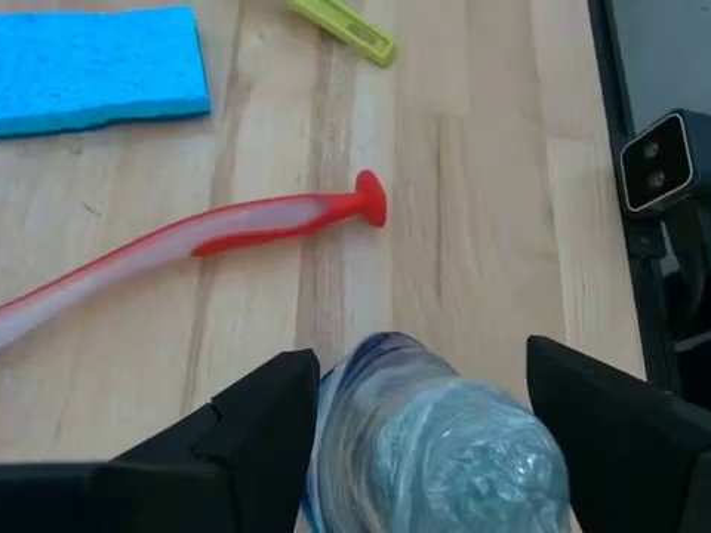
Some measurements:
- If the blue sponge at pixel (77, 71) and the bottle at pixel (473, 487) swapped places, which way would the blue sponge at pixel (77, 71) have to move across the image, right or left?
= right
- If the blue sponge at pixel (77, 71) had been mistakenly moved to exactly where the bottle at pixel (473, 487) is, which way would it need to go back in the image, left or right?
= left
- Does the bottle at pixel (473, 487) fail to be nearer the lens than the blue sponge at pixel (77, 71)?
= no
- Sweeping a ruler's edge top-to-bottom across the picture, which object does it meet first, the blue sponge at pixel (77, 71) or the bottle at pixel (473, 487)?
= the blue sponge
